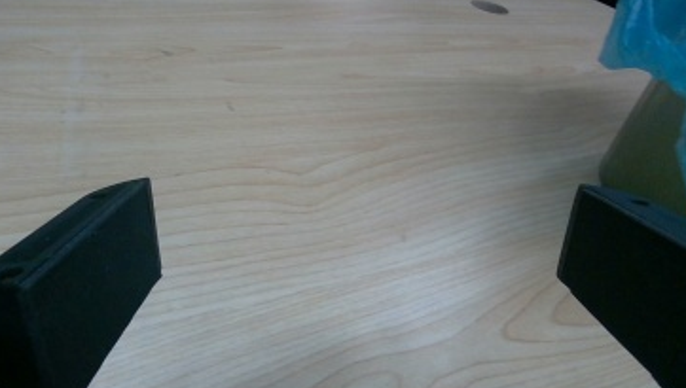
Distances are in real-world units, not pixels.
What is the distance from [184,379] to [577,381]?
0.153 m

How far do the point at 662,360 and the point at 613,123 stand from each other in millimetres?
332

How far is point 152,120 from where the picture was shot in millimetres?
244

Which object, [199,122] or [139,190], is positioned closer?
[139,190]

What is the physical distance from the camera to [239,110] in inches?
10.53

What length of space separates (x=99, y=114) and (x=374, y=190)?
0.171 metres

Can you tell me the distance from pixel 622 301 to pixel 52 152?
0.248 metres

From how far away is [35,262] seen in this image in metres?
0.057

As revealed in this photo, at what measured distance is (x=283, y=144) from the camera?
0.817 feet

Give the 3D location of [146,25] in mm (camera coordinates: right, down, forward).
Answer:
(-167, -144, 336)

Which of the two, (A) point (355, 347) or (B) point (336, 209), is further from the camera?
(B) point (336, 209)

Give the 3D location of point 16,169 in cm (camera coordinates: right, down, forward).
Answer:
(-16.5, -1.2, 19.6)

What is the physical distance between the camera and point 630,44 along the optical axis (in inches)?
7.16

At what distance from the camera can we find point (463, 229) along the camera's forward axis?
0.223 meters

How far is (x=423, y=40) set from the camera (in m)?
0.413

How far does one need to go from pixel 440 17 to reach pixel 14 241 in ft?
1.494

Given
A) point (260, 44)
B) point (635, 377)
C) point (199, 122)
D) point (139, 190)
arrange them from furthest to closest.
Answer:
point (260, 44) → point (199, 122) → point (635, 377) → point (139, 190)

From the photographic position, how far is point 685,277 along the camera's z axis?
0.227 feet

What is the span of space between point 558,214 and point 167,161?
226 mm

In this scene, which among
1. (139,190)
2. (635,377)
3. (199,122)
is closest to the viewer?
(139,190)

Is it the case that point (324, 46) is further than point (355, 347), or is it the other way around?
point (324, 46)

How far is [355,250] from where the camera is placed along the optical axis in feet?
0.655

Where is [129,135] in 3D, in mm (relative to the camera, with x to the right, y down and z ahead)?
(-124, -34, 230)
